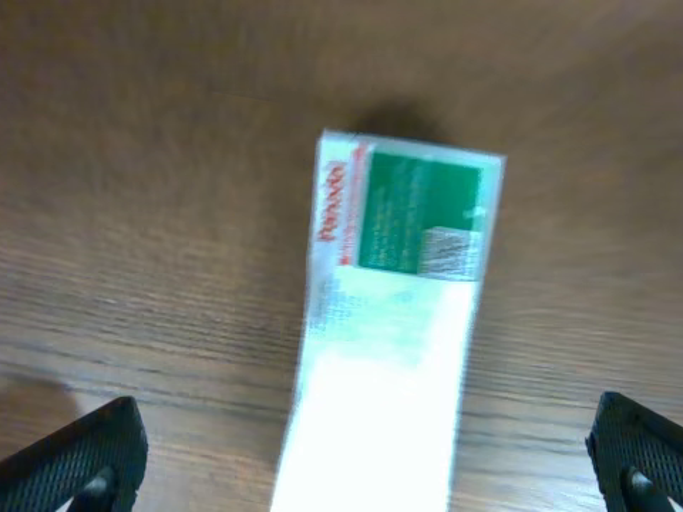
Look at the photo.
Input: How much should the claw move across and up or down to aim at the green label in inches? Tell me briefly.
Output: 0.6 in to the right and 0.9 in up, then it's aligned.
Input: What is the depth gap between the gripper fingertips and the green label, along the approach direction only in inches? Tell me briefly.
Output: 2.0 in along the approach axis.
